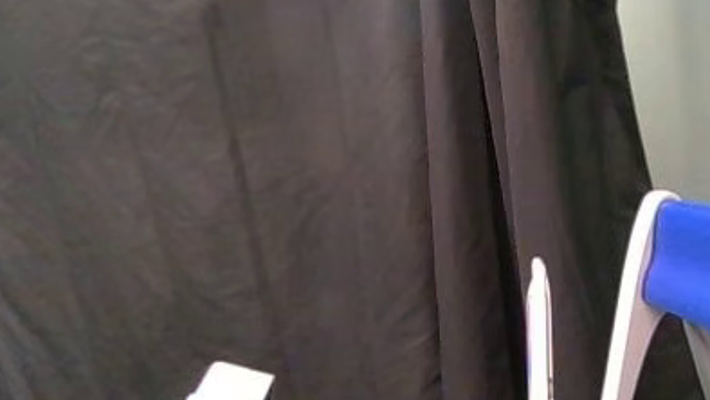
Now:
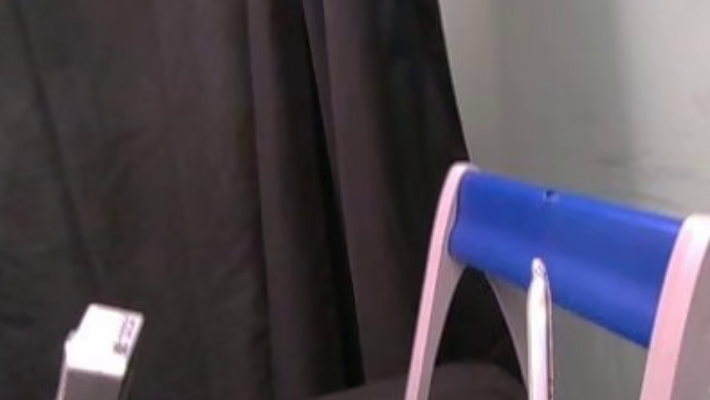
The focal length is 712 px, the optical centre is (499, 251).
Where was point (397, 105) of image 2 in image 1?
[575, 136]
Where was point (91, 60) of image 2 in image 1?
[278, 108]
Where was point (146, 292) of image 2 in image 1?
[324, 334]
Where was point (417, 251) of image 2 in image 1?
[597, 295]
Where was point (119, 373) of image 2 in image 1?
out of view
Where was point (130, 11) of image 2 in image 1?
[314, 59]
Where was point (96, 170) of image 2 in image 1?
[281, 214]
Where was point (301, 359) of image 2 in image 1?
out of view
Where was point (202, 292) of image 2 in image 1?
[377, 336]
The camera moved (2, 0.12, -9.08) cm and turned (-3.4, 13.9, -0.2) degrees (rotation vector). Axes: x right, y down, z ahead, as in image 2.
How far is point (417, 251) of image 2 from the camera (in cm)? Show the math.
In image 1: (597, 295)
Lens distortion: small
Without the rotation = (597, 295) rotated by (3.4, -13.9, 0.2) degrees = (423, 252)
Shift in x = 423 - 417 = 6 px, too small to triangulate
Depth ~ 106.5 cm
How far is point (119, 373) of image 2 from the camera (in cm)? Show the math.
In image 1: out of view, so can't triangulate
Depth ~ 30.5 cm
